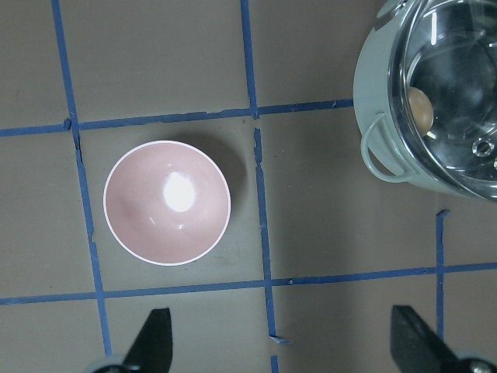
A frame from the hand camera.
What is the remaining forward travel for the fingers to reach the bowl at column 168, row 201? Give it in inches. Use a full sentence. The bowl at column 168, row 201 lies ahead of the gripper tips, along the gripper axis, by 12.8 inches.
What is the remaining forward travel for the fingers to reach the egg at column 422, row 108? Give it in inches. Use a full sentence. The egg at column 422, row 108 lies ahead of the gripper tips, along the gripper axis, by 9.5 inches.
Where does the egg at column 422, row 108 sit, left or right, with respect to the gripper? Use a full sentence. Relative to the gripper, the egg at column 422, row 108 is on the right.
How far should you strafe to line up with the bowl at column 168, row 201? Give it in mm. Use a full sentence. Laterally, the bowl at column 168, row 201 lies away from the gripper tips by 126 millimeters left.
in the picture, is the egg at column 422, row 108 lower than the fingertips No.
